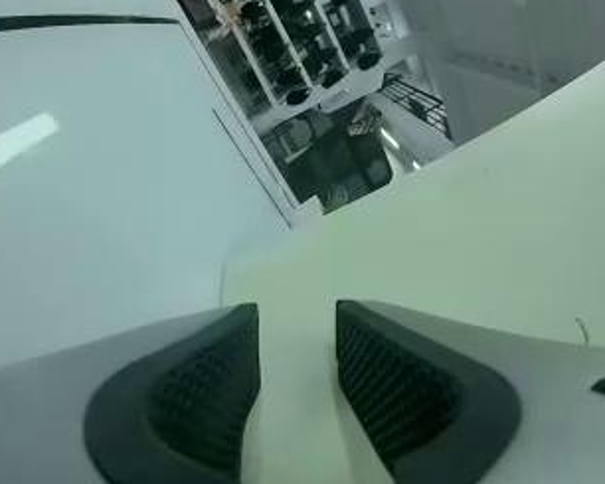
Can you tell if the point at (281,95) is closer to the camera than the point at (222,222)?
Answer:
no
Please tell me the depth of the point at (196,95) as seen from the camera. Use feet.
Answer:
0.9 feet, roughly.
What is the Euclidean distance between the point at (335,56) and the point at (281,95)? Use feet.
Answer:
I'd say 2.3 feet.
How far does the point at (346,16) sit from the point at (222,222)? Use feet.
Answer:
It comes to 10.2 feet.
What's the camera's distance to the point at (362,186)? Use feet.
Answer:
Depth: 5.2 feet.
